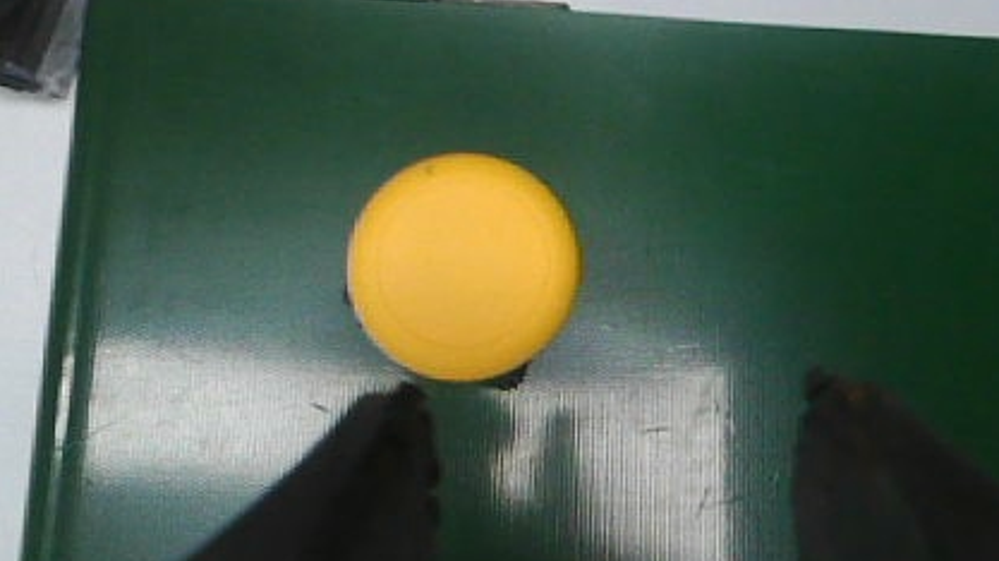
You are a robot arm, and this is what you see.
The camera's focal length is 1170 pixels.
> Can you tell whether the yellow button is broader than 1.6 cm? (yes/no)
yes
> Could you check which is nearer to the camera, the yellow button or the belt?
the yellow button
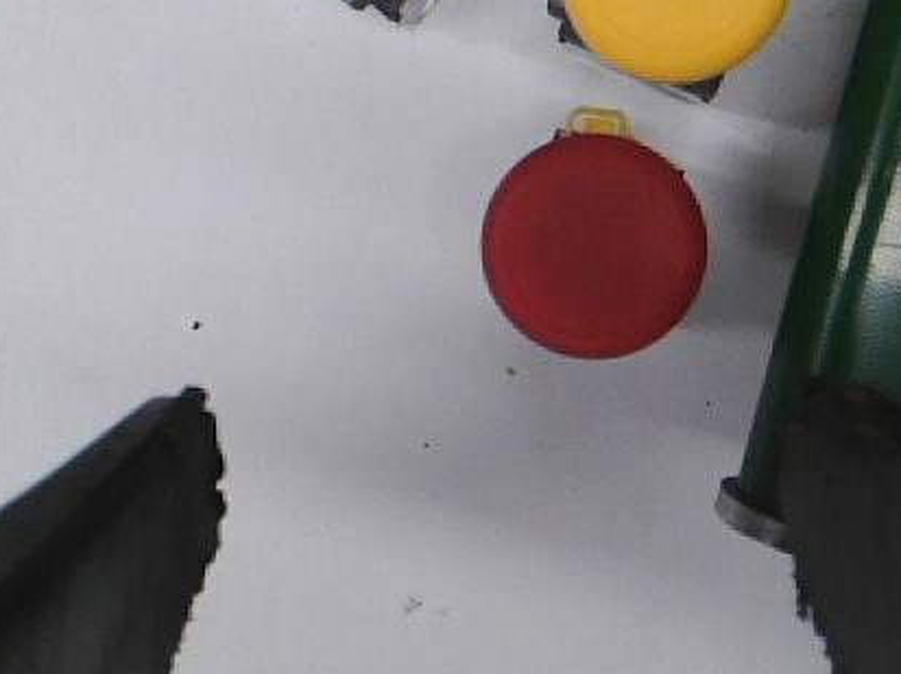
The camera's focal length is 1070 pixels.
> Can you tell whether the red button is broader than 2 cm? (yes/no)
yes
